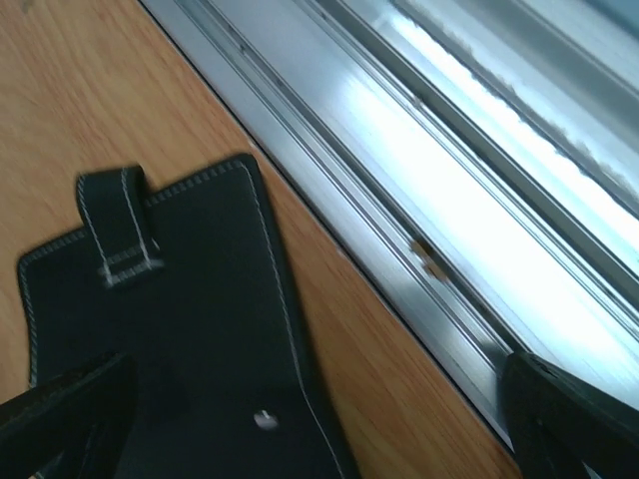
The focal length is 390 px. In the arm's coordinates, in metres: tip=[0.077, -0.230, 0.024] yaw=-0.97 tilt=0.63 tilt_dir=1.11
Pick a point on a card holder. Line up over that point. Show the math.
Card holder: at (174, 278)
Spot straight below the gripper: (343, 357)
Gap right in the picture: about -0.057 m
Gap up in the picture: about 0.022 m
Picture right, in the arm's axes = (cos(yaw), sin(yaw)) = (cos(-0.97), sin(-0.97)) = (0.565, -0.825)
Picture up, in the arm's axes = (-sin(yaw), cos(yaw)) = (0.825, 0.565)
Move = gap right * picture right + gap up * picture up = -0.057 * (0.565, -0.825) + 0.022 * (0.825, 0.565) = (-0.014, 0.059) m
Goal = tip + move = (0.077, -0.230) + (-0.014, 0.059) = (0.063, -0.171) m
Distance to move = sqrt((-0.014)^2 + 0.059^2) = 0.061 m
Lined up before moving (within 0.02 m)? 0.061 >= 0.02, so no
